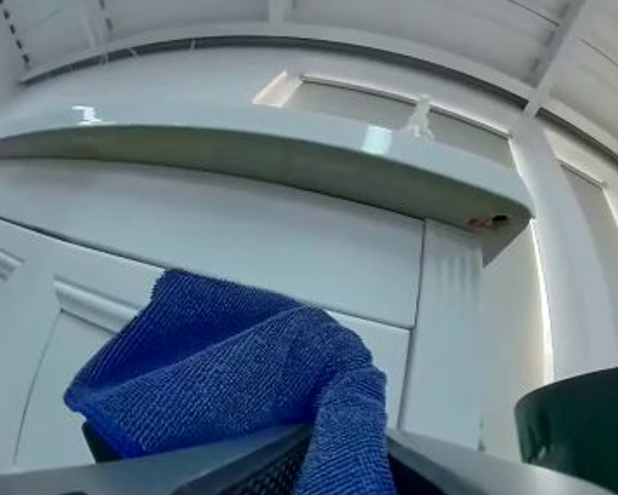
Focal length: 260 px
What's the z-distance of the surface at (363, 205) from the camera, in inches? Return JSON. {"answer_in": 8.2}
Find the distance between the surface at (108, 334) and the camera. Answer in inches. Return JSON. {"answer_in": 5.7}
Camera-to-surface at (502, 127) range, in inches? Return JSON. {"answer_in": 64.6}
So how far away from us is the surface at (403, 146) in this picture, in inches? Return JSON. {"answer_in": 7.3}
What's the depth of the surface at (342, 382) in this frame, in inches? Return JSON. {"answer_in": 3.7}
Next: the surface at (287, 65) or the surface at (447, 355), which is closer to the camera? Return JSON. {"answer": "surface at (447, 355)"}
